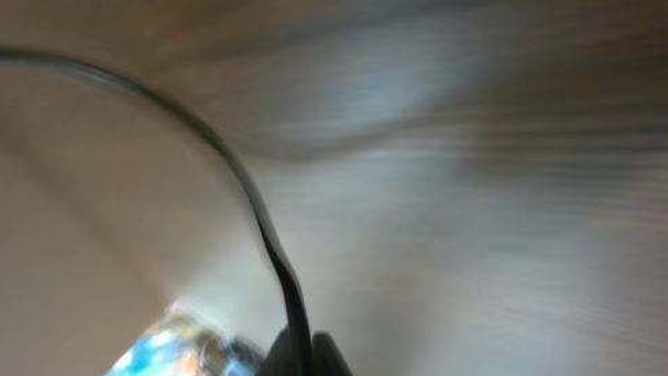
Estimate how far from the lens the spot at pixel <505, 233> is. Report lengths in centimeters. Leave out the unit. 8
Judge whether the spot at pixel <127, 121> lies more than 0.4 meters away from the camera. nope
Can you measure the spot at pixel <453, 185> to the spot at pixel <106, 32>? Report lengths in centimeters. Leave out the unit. 11
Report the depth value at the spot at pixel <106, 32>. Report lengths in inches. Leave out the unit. 5
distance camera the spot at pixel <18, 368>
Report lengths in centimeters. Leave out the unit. 70
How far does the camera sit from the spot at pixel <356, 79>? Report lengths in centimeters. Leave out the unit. 8
